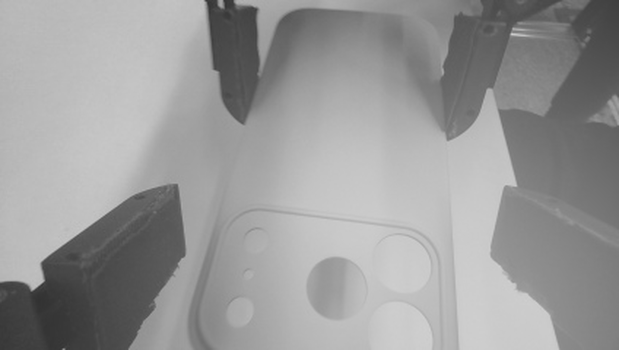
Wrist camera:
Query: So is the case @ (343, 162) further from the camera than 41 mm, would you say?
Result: yes
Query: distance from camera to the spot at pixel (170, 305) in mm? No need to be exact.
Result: about 156 mm
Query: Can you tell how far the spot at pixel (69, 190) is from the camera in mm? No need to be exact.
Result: about 184 mm
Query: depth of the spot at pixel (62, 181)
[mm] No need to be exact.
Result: about 186 mm
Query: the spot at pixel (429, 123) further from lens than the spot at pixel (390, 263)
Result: no
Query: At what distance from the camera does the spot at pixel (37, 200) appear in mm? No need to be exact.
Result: about 180 mm
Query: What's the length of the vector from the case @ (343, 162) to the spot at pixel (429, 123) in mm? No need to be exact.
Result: about 32 mm
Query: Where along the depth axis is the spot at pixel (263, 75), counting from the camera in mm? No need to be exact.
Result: about 116 mm
